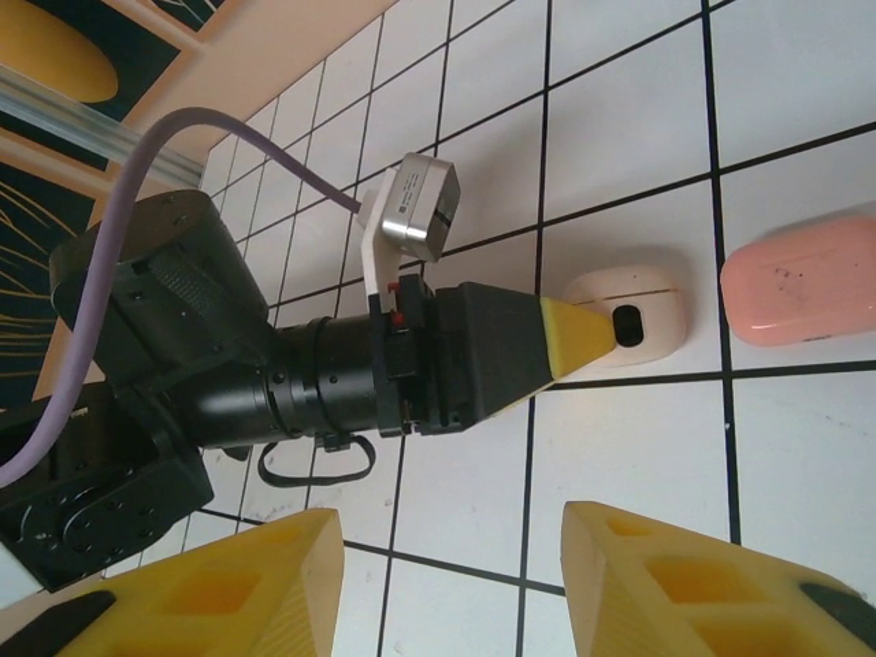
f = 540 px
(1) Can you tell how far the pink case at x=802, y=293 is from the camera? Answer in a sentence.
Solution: It's 203 millimeters away.
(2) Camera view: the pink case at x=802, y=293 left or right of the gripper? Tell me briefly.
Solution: Easy: right.
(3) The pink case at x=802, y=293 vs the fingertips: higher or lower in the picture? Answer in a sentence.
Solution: The pink case at x=802, y=293 is higher in the picture.
